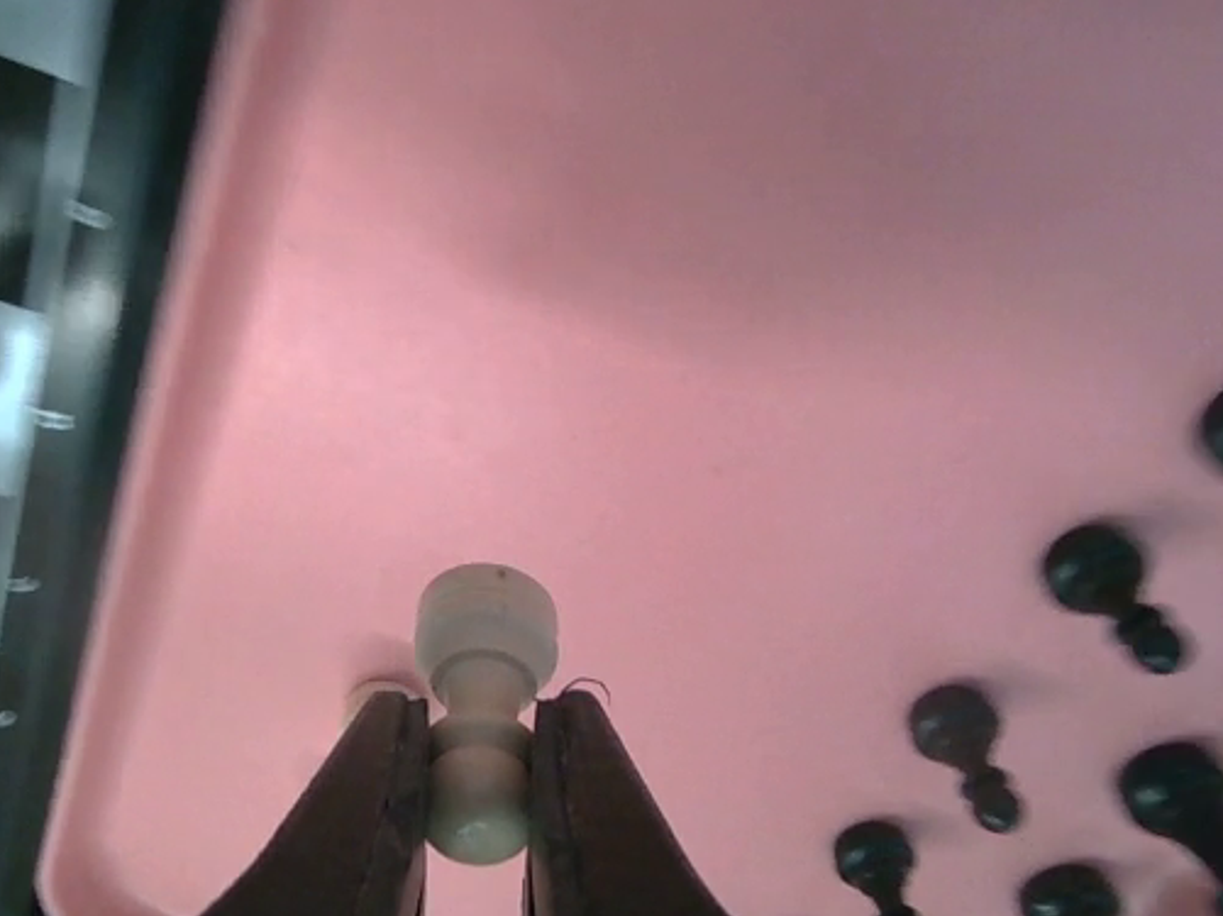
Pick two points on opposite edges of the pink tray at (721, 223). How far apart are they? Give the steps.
Actual span: about 15.7 cm
Opposite edges: (140, 407), (1197, 407)
Apparent span = 1197 - 140 = 1057 px
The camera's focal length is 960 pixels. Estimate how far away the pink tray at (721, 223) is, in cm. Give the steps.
Depth = focal length * actual span / apparent span = 960 * 15.7 / 1057 = 14.3 cm
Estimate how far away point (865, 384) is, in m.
0.143
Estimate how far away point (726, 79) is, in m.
0.123
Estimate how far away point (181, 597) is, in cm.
16.6
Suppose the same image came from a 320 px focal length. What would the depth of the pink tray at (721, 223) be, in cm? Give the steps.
Depth = focal length * actual span / apparent span = 320 * 15.7 / 1057 = 4.8 cm
